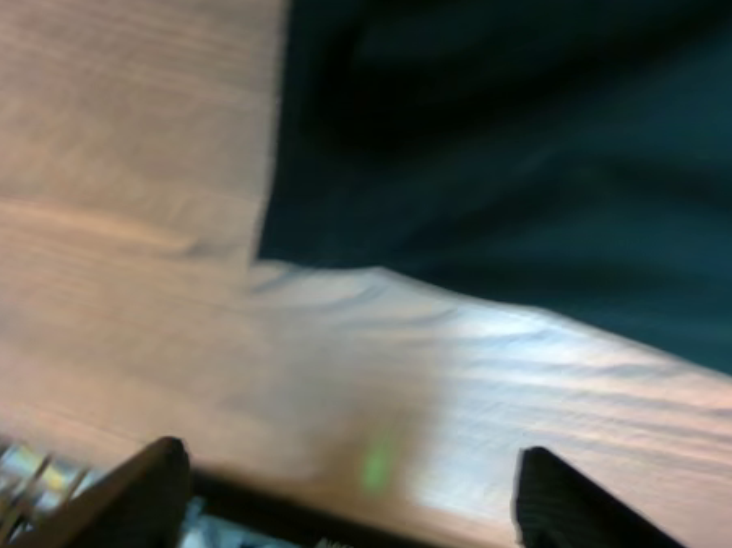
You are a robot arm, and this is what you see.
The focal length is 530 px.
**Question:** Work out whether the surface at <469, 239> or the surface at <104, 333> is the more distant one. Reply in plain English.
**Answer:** The surface at <104, 333> is more distant.

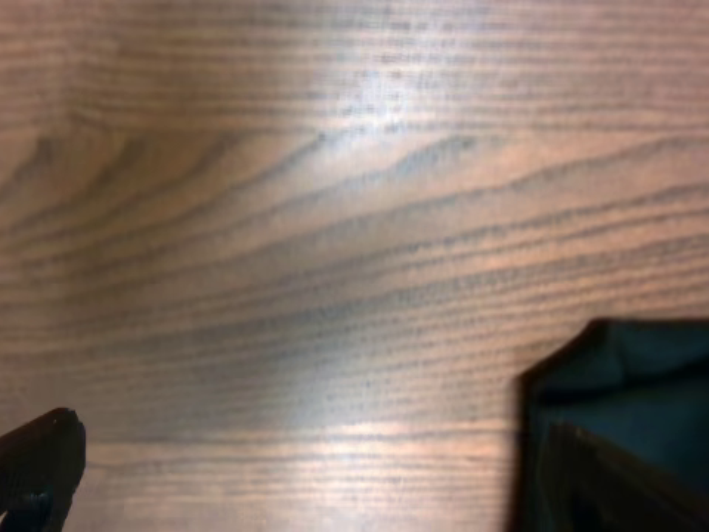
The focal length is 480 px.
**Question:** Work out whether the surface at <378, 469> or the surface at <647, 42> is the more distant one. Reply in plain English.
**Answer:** The surface at <378, 469> is more distant.

